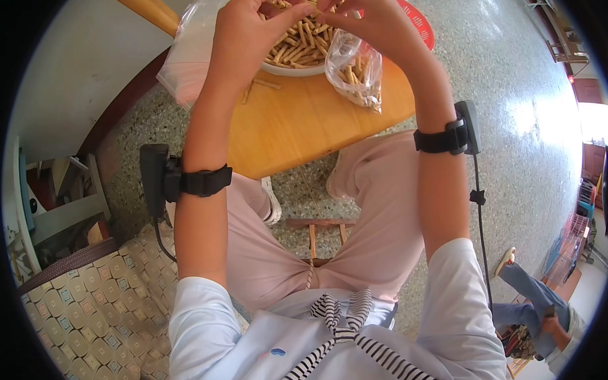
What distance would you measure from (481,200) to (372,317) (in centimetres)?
29.5

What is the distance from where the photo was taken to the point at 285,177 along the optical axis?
0.76 meters

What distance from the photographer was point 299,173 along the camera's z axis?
76.2 cm

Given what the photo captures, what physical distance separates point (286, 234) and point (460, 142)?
732mm

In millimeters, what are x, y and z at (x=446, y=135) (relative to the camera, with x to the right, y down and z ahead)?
(149, -58, 169)

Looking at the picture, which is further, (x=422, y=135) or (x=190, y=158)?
(x=422, y=135)

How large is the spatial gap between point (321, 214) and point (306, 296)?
1.530 ft

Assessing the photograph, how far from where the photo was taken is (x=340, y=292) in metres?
0.35

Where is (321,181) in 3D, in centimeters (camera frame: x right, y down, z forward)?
(6.8, -3.3, 76.9)

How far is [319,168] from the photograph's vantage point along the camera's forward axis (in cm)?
75.7

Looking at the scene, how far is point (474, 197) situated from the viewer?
20.8 cm

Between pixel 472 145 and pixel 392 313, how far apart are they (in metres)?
0.40

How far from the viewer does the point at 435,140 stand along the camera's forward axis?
0.592 ft

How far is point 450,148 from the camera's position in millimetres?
172

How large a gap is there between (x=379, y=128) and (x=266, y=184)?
466 millimetres

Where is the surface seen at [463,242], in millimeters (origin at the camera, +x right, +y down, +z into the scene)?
(194, 64, 185)

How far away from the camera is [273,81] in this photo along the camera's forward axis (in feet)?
1.00

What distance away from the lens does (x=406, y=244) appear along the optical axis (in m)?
0.28

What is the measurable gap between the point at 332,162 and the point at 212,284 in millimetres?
628
